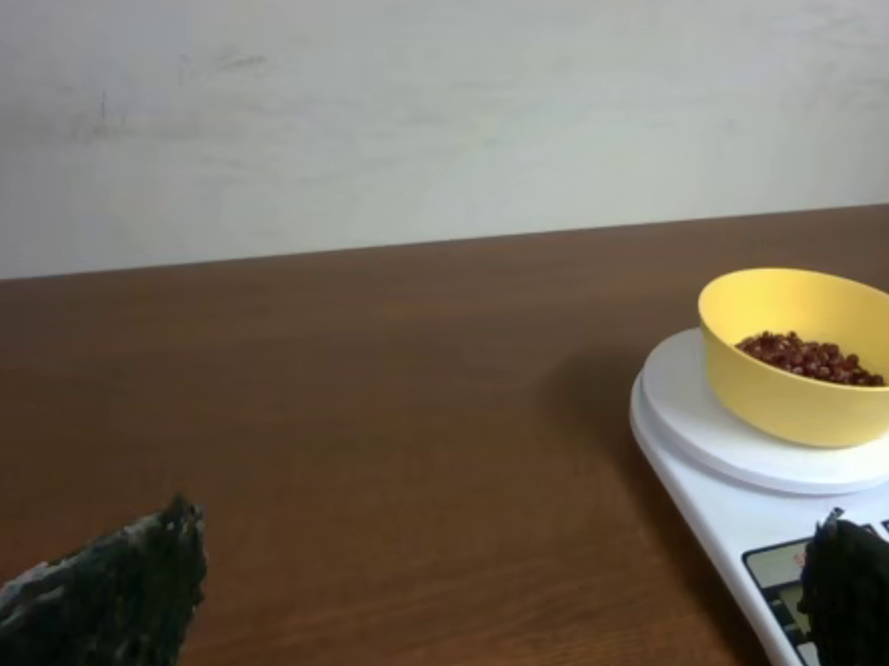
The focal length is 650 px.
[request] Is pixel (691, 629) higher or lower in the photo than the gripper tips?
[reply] lower
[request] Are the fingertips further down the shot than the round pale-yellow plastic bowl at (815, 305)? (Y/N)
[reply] Y
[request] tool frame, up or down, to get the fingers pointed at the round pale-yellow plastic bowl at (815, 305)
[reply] down
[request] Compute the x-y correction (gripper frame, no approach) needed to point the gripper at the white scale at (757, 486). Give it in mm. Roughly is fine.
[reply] 116 right / 136 down
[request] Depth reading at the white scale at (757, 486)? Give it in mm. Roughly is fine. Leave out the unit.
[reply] 311
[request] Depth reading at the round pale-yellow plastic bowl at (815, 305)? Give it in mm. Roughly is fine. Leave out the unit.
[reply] 384
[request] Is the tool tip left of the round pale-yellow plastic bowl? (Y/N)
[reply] Y
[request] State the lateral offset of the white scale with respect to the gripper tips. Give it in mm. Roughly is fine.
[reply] 116 right
